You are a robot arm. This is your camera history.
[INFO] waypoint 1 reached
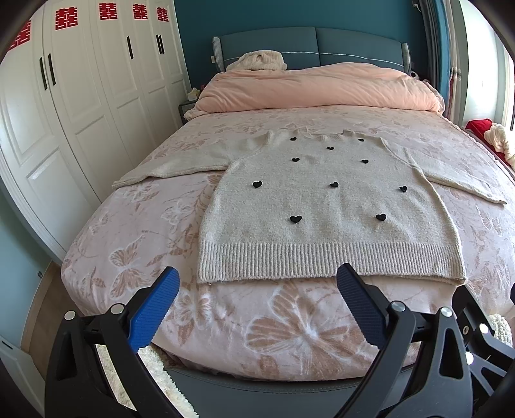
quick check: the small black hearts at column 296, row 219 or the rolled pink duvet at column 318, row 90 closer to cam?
the small black hearts
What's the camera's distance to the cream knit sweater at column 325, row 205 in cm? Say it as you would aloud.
thirty-four centimetres
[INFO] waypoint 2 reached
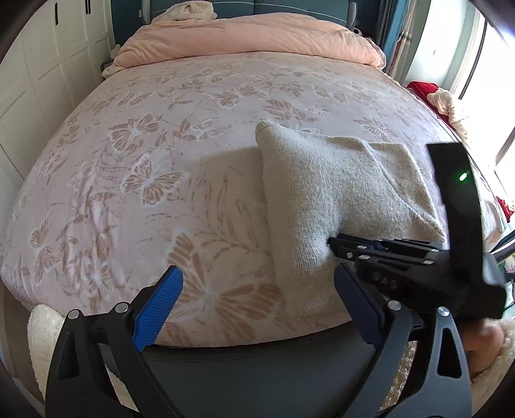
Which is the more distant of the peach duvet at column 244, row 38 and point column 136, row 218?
the peach duvet at column 244, row 38
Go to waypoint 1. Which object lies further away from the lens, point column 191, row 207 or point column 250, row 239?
point column 191, row 207
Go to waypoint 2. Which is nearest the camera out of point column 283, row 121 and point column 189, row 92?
point column 283, row 121
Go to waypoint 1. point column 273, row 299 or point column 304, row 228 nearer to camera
point column 273, row 299
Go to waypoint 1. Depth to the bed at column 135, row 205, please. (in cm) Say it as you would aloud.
forty-three centimetres
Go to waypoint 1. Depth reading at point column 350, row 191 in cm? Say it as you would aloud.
thirty-seven centimetres
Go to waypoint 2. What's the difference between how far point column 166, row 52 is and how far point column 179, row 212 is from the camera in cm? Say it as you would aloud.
forty centimetres
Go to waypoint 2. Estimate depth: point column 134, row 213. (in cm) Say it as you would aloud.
twenty-four centimetres
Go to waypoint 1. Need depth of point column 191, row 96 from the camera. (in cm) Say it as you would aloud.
one hundred sixty-eight centimetres
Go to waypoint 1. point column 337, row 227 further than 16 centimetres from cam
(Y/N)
Y
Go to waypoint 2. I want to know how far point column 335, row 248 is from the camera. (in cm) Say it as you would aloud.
eighteen centimetres
